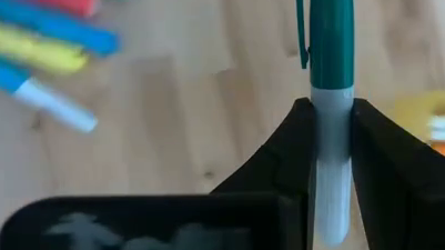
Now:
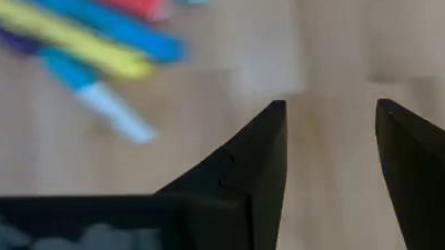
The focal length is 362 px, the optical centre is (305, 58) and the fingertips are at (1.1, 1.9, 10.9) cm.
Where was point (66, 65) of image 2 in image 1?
out of view
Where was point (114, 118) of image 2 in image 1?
[55, 111]
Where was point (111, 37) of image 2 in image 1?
[43, 34]
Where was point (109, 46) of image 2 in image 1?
[41, 43]
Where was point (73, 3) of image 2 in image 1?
out of view
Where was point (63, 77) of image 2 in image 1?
out of view
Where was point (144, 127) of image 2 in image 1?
[87, 117]
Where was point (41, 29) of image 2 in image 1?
out of view
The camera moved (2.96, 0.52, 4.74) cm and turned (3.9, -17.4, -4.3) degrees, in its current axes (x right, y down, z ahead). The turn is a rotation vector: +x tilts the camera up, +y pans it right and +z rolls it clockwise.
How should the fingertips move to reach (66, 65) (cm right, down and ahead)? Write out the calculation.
In image 1: out of view, so can't triangulate
Depth ≈ 22.5 cm
Right of the camera ≈ -15.1 cm
Down from the camera ≈ 0.4 cm
From the fingertips = (right, down, depth) - fingertips = (-15.1, 0.4, 22.5) - (1.1, 1.9, 10.9) = (-16.2, -1.5, 11.6) cm
Would the fingertips close on that exact spot? no
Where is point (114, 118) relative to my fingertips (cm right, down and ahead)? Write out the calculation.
In image 1: (55, 111)
Lens distortion: small
Without the rotation = (55, 111) rotated by (-3.9, 17.4, 4.3) degrees = (188, 115)
Disparity in x = 188 - 114 = 74 px
Pixels from centre = 188 - 305 = -117 px
Depth = (focal length * move right - pixels from centre * move ahead) / disparity = (362 * 2.96 - (-117) * 4.74) / 74 = (1071.52 - (-554.58)) / 74 = 1626.1 / 74 = 22.0 cm
Right of the camera = (x - centre x) * depth / focal length = (114 - 305) * 22.0 / 362 = -11.6 cm
Down from the camera = (y - centre y) * depth / focal length = (118 - 58) * 22.0 / 362 = 3.6 cm
From the fingertips = (right, down, depth) - fingertips = (-11.6, 3.6, 22.0) - (1.1, 1.9, 10.9) = (-12.7, 1.7, 11.1) cm
Would the fingertips close on that exact spot? no
